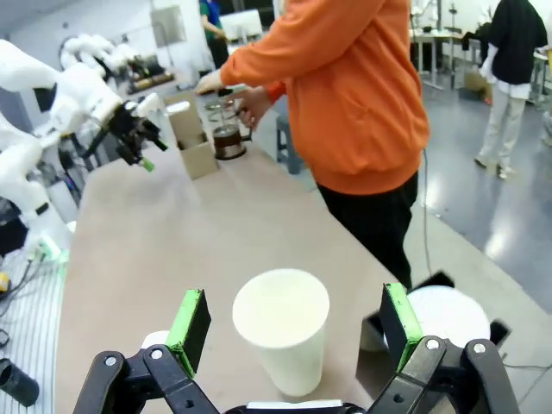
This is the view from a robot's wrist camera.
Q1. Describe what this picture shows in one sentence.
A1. A gripper with green-edged fingers is over a tan table with a white cup on it, while a person in an orange top reaches toward a glass pot of dark liquid in a room with white robot arms.

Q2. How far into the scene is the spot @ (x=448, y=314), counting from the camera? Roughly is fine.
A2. 24 centimetres

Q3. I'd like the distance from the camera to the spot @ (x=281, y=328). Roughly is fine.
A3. 26 centimetres

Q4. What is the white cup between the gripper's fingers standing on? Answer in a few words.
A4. The tan table

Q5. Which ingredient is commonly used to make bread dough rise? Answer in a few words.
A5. Yeast

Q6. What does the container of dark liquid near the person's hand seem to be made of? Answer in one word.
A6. Glass

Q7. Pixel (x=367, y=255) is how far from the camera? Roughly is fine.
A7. 53 centimetres

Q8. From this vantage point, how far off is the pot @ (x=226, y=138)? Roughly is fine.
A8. 89 centimetres

